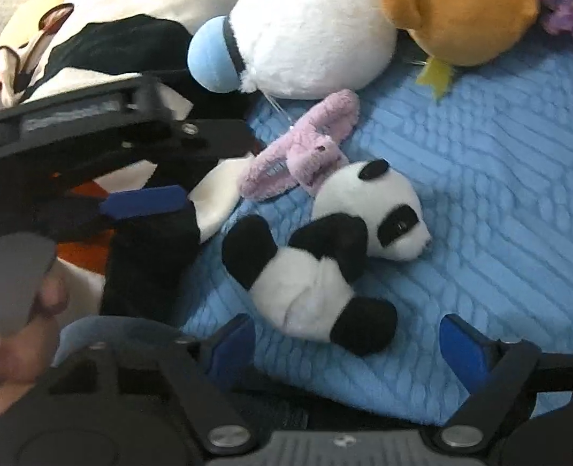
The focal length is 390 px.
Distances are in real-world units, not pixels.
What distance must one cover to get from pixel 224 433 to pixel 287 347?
170 mm

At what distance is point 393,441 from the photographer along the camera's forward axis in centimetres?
5.4

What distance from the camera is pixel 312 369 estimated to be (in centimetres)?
21.2

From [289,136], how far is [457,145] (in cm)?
11.4

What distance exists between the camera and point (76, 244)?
24.8 cm

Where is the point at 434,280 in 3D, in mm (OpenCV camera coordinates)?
(76, 25, 195)

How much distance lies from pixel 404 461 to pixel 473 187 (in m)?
0.190

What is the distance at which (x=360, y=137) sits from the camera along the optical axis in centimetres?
27.6

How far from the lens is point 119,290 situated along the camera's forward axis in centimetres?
26.2

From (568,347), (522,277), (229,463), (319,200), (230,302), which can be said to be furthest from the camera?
(230,302)

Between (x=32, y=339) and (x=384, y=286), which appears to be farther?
(x=384, y=286)

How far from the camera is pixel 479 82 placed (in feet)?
0.774

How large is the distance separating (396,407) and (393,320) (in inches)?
1.74

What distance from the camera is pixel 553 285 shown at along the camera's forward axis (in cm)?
15.7

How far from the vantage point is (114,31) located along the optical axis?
324mm

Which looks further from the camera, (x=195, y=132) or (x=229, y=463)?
(x=195, y=132)

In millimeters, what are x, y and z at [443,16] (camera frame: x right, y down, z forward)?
(87, -126, 193)

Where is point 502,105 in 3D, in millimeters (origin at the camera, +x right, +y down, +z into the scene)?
(135, -82, 218)

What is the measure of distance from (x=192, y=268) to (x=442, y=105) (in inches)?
8.58

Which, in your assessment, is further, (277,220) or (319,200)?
(277,220)

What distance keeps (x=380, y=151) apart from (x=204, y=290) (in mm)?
160

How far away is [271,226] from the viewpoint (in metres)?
0.281

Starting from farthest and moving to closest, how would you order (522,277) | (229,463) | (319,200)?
(319,200) → (522,277) → (229,463)
